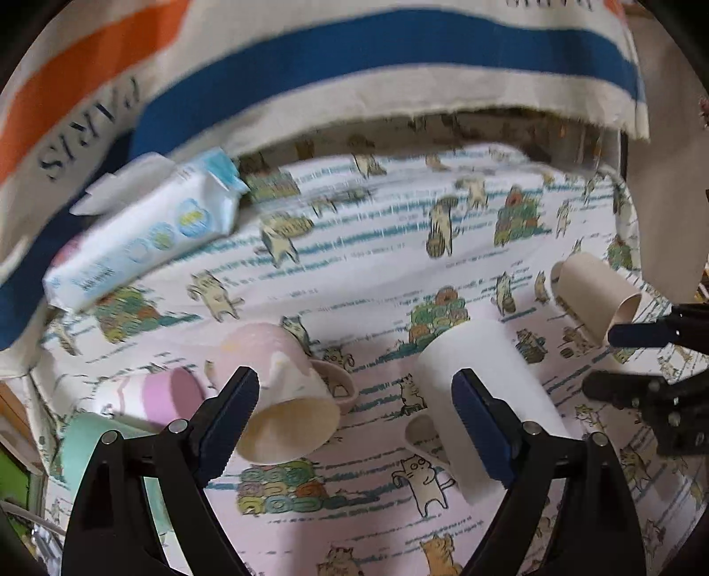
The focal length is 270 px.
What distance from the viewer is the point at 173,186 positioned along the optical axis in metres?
0.149

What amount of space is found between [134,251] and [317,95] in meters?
0.201

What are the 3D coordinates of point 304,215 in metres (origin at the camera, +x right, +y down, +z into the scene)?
(-0.036, -0.060, 0.193)

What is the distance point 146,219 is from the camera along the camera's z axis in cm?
14.3

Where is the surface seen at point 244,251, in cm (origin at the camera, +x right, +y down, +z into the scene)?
(-7.9, -3.3, 18.8)

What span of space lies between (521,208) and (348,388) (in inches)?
9.88

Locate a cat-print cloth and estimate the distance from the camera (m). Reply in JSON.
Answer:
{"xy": [376, 266], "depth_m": 0.224}

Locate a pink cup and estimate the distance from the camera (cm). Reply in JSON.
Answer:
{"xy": [163, 394], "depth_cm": 18.3}

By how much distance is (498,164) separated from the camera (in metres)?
0.270

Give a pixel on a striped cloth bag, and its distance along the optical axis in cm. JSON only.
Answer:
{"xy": [309, 65], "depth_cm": 17.7}

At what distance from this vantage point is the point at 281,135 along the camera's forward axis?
22.4 cm

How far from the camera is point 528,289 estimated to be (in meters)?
0.290

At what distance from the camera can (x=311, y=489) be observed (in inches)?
6.56

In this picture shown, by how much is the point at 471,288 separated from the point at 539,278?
0.375ft

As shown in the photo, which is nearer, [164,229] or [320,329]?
[164,229]

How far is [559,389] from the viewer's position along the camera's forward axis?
189 millimetres

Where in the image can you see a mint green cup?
(88, 443)

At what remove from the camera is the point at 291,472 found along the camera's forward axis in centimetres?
17.9

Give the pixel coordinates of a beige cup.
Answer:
[593,297]

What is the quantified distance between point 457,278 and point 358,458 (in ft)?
0.620

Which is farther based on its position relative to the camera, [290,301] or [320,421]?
[290,301]

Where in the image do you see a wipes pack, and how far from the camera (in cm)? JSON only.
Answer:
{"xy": [146, 234], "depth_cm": 14.7}
